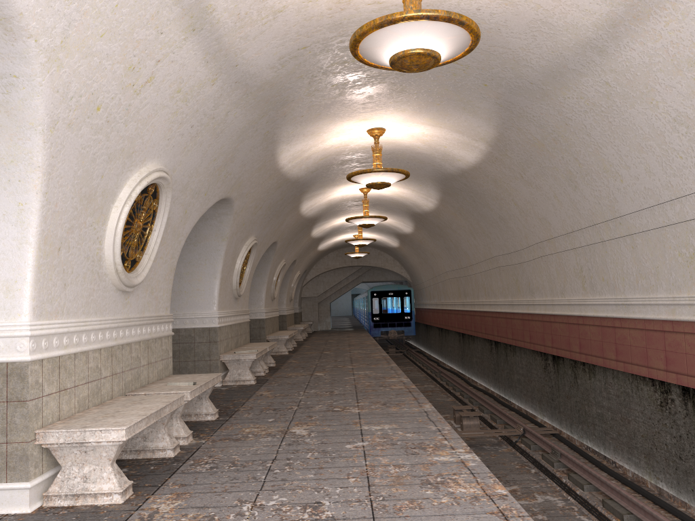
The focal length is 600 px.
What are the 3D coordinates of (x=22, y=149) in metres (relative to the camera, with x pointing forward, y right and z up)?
(3.79, -2.05, 0.70)

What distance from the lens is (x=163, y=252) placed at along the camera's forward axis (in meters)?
6.75

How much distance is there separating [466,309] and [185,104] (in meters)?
12.8

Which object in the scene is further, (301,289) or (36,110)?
(301,289)

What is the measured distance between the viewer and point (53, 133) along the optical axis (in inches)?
152

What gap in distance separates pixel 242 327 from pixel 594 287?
22.9 ft

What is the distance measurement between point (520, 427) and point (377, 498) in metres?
6.65

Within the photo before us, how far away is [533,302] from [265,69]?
7.06 metres

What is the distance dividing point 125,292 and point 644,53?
5.08 meters

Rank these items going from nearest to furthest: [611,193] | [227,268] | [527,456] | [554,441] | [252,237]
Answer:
[611,193], [527,456], [554,441], [227,268], [252,237]

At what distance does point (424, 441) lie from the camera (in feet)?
17.9

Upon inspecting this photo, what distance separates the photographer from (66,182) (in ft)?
13.9

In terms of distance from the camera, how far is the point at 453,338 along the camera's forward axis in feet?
65.1

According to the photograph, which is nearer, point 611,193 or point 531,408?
point 611,193

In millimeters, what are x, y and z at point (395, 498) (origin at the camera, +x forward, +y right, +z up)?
(3897, 310, -1544)

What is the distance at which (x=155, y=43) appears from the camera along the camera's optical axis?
4320 millimetres

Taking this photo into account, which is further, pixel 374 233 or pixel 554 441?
pixel 374 233

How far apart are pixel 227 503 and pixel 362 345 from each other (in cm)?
1440

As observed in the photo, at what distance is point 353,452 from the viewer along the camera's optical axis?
5.14m

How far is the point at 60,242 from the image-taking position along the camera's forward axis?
14.3ft

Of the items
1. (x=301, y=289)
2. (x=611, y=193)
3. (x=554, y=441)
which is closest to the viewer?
(x=611, y=193)

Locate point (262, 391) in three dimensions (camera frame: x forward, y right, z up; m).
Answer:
(9.07, -1.28, -1.98)

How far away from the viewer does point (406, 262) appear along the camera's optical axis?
86.2 ft
